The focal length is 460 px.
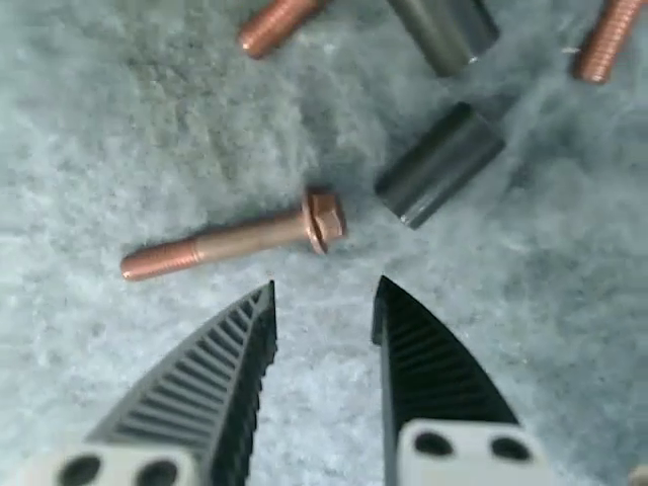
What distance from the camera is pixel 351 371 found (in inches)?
7.02

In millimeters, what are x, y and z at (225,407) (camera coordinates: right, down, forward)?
(-17, 31, 85)

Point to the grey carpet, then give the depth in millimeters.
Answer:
(92, 133), 140 millimeters

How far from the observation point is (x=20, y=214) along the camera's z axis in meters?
0.150

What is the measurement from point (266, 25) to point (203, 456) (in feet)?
0.342

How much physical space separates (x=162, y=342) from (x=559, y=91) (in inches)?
6.18

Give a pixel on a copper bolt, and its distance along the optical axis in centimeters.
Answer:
(228, 244), 14.8 centimeters

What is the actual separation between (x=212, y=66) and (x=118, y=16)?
28 mm

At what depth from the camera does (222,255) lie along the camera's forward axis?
0.149 meters

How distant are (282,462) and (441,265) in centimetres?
11.3

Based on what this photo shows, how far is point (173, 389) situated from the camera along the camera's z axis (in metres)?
0.089

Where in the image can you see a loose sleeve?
(440, 165)

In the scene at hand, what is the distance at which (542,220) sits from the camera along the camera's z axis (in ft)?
0.496

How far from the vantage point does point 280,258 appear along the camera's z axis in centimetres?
15.6

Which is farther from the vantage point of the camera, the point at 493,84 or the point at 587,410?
the point at 587,410

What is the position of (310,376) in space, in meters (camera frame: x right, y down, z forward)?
(-0.002, 0.053, 0.179)

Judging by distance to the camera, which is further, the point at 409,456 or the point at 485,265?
the point at 485,265

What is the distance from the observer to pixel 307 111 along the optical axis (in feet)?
0.452

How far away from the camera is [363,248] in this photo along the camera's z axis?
0.155 metres

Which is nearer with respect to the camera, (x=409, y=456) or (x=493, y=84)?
(x=409, y=456)
